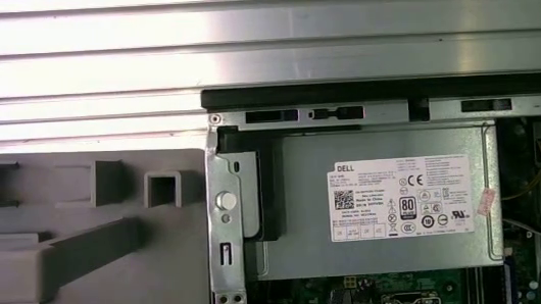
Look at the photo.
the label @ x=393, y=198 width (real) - 4.1 cm
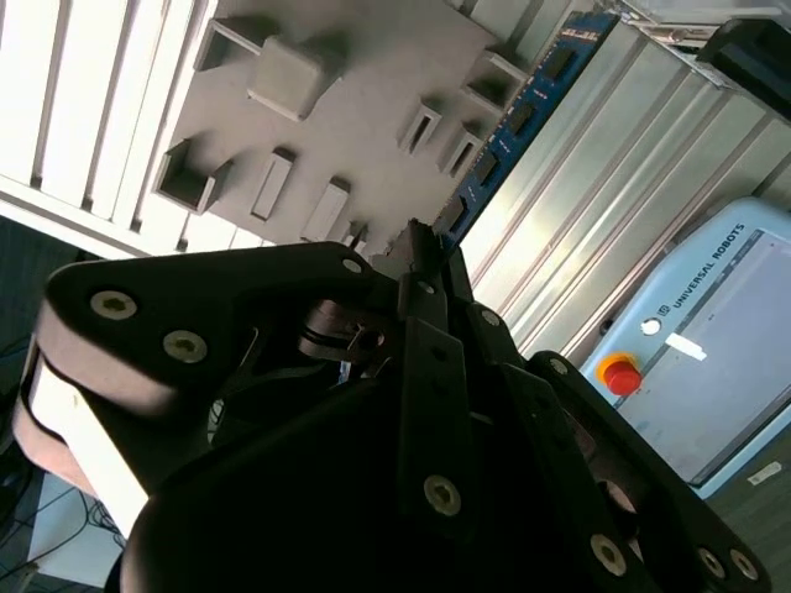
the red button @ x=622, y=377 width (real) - 3.0 cm
